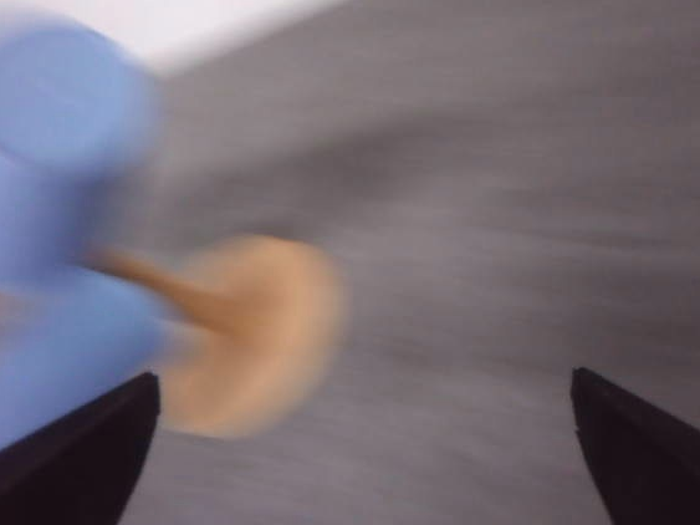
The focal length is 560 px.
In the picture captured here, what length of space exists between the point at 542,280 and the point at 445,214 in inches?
3.33

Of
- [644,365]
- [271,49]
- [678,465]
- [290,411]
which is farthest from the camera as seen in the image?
[271,49]

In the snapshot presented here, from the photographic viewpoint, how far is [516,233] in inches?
12.94

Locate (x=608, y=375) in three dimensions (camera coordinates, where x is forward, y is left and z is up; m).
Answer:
(0.256, -0.118, -0.051)

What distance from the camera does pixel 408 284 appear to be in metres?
0.362

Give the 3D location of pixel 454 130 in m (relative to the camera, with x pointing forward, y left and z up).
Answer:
(0.394, -0.074, 0.093)

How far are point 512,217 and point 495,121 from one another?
7.6 cm

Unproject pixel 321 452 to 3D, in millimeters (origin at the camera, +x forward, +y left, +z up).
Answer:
(346, 17, -116)

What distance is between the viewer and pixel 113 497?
3.76 inches

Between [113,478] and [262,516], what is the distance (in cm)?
28.3

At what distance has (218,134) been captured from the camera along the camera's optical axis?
58.6 cm

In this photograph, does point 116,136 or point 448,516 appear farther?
point 448,516

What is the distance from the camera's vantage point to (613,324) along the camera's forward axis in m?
0.260

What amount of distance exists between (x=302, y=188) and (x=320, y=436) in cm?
20.8

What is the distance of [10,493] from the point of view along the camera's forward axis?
76 millimetres

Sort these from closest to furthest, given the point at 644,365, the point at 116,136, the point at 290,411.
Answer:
the point at 116,136 < the point at 644,365 < the point at 290,411

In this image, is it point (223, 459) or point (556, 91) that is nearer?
point (556, 91)

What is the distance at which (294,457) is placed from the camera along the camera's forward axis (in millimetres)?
355

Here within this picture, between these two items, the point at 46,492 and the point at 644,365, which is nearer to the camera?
the point at 46,492

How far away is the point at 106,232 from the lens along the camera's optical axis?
0.790 feet

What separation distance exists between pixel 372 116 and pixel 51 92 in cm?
29.2

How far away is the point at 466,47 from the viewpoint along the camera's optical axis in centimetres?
41.7

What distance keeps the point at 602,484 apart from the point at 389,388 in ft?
0.806
